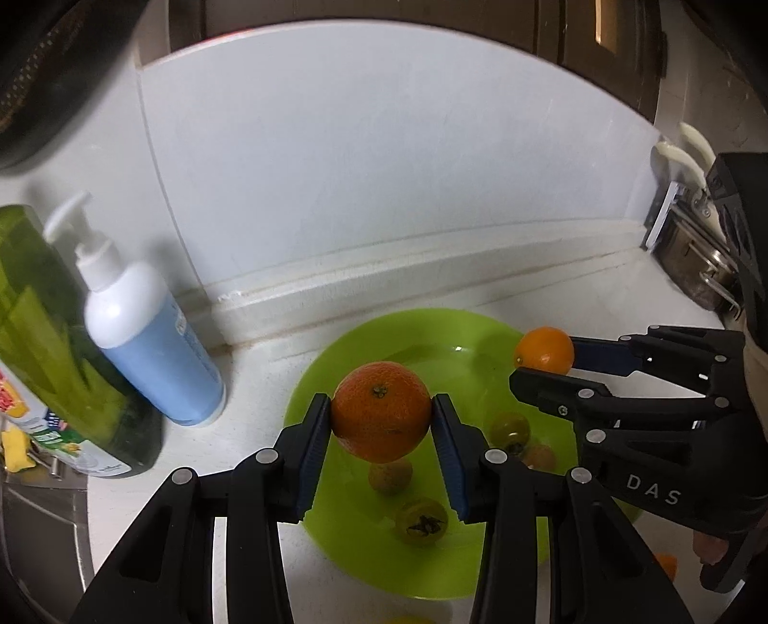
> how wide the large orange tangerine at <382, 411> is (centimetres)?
roughly 3.9 centimetres
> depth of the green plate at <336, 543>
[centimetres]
I'd say 13.2 centimetres.
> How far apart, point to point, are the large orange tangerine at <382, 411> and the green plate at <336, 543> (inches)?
My estimate is 4.1 inches.
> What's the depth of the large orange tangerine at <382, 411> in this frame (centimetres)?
Maybe 9.7 centimetres.
